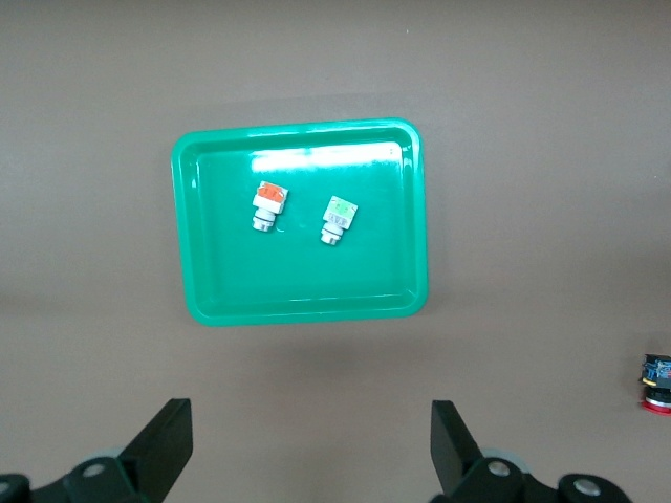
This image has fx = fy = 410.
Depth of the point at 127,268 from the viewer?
about 58.6 centimeters
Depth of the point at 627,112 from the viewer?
about 53.9 centimeters
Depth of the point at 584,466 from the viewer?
about 60.1 centimeters
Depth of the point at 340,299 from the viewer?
about 57.7 centimeters
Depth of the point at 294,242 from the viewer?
about 57.3 centimeters
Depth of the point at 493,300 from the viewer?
about 57.5 centimeters
